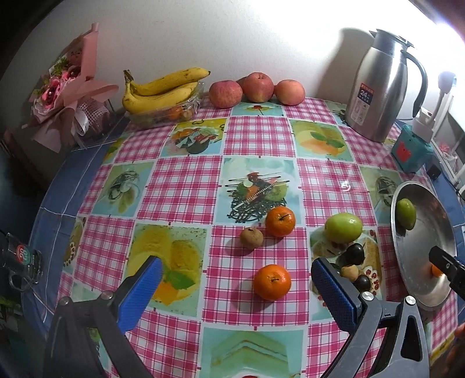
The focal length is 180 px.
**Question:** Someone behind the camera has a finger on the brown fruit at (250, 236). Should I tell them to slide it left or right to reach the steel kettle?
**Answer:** right

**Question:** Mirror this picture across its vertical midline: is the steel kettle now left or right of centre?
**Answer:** left

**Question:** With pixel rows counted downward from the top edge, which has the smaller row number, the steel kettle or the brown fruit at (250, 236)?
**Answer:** the steel kettle

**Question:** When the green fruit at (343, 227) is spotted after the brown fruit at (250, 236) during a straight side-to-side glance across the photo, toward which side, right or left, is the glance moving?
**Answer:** right

